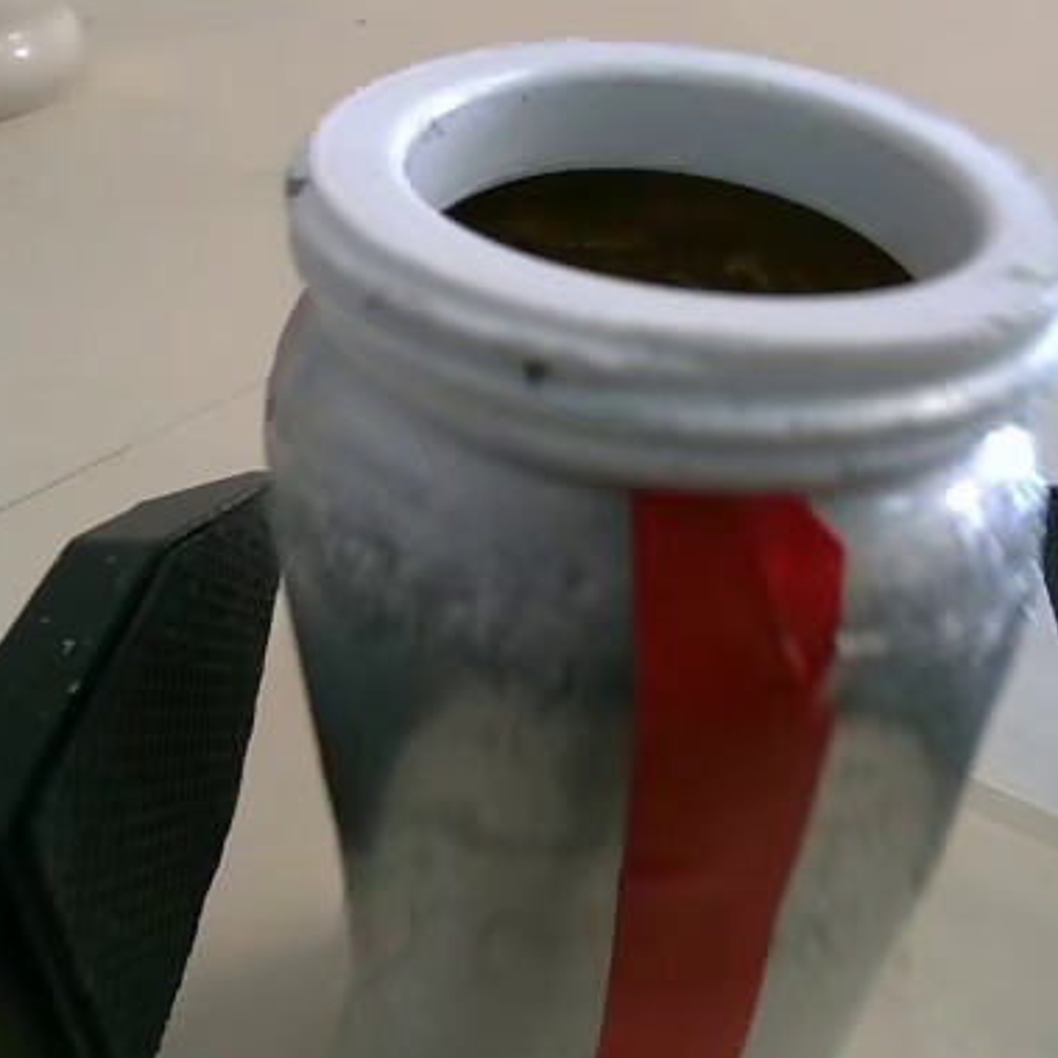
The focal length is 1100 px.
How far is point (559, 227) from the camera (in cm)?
7.7
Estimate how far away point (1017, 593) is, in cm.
7.0
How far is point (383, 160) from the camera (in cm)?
6.3
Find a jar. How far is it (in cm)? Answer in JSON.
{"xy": [618, 568], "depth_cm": 5.8}
